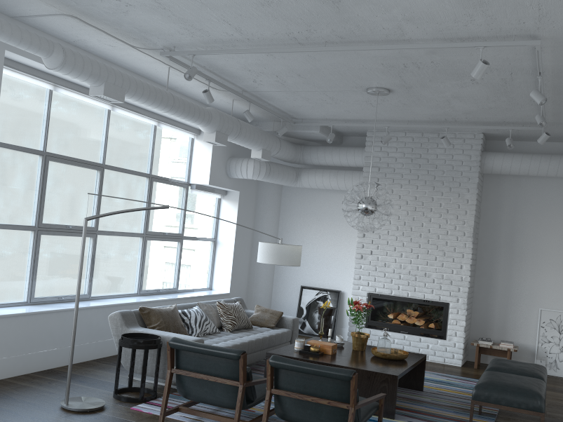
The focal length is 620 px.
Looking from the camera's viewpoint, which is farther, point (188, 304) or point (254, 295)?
point (254, 295)

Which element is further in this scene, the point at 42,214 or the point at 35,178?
the point at 35,178

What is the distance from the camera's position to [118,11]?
5079 mm

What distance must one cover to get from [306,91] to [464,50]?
2.35 metres

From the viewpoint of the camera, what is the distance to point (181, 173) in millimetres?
41152

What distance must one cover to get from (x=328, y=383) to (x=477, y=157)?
5230mm

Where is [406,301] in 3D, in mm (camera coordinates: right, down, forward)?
(1772, 1288, 8770)

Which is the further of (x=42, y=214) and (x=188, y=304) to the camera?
(x=188, y=304)

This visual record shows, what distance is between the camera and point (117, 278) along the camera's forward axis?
83.2 feet

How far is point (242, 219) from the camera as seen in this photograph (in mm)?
9777

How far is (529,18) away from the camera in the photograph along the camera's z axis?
4319 mm

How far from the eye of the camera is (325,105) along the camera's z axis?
307 inches

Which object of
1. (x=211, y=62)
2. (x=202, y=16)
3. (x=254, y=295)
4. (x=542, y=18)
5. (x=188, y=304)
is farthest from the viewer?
(x=254, y=295)

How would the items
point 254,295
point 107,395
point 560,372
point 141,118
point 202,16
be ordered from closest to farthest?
point 202,16 → point 107,395 → point 141,118 → point 560,372 → point 254,295

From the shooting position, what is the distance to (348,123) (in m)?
8.56

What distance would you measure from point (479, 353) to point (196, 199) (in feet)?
115

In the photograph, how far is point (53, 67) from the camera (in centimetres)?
520

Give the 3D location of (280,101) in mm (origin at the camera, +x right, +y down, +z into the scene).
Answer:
(-8, -1378, 7833)

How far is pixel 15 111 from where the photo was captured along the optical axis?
2073 centimetres

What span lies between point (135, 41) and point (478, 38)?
3083mm

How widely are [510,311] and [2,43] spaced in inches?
282

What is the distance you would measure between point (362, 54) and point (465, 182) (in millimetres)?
3665

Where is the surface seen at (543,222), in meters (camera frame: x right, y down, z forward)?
(3.68, 0.16, 8.66)
